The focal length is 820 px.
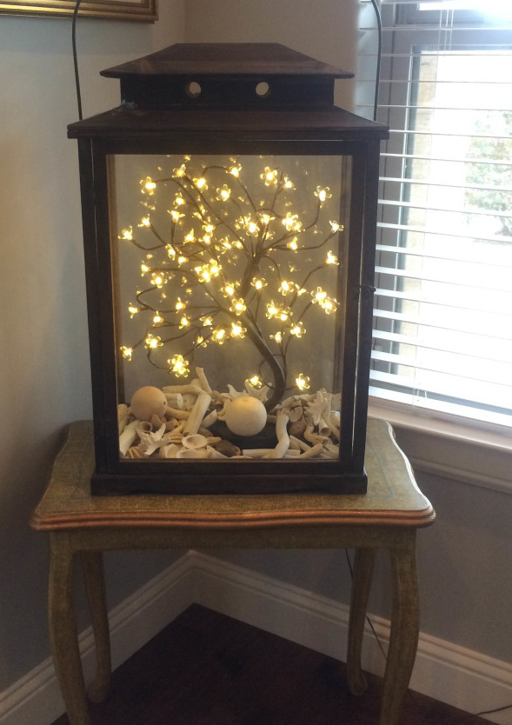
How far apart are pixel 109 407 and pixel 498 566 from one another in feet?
3.03

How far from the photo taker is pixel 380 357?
1815 millimetres

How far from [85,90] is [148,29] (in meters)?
0.25

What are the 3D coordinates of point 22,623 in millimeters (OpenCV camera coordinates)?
(-479, 535, 1678)

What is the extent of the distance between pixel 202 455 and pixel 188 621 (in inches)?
34.9

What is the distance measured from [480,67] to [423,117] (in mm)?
148

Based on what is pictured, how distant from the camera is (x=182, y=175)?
1.29 metres

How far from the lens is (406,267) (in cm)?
179

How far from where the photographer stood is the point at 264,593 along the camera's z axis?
209cm

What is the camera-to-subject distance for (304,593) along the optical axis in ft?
6.66

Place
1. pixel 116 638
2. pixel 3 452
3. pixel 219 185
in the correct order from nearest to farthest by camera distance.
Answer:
pixel 219 185 → pixel 3 452 → pixel 116 638

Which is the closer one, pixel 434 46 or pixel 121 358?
pixel 121 358

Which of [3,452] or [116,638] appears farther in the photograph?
[116,638]

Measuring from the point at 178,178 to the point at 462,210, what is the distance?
0.63 meters

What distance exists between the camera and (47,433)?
5.43ft

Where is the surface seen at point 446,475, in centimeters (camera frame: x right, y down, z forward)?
(41, 24, 176)

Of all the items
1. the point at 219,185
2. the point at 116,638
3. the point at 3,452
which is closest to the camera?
the point at 219,185

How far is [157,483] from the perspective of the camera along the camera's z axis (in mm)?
1408

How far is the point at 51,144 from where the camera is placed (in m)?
1.54

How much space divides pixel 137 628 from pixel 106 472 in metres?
0.77

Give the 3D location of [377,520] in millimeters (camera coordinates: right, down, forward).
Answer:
(201, 261, 1367)

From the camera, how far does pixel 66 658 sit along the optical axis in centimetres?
143
